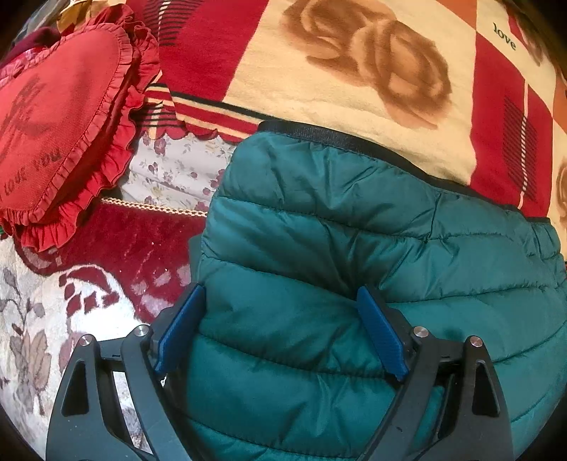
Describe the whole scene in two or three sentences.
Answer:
A teal quilted garment with dark edging lies in the foreground, with black and blue gripper fingers at it from below. Behind it are patterned fabrics in red, cream and white with floral designs. A red ruffled cushion sits at the upper left.
Where along the depth axis is the red-and-cream rose blanket near (337, 71), counting from the camera? Report lengths in meters. No need to be exact. Number only.
Answer:
0.17
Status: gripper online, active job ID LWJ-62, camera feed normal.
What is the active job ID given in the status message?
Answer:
The active job ID is LWJ-62.
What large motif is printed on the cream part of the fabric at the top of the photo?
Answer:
Brown roses
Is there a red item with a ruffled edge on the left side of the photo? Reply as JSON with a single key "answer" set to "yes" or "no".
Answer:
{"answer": "yes"}
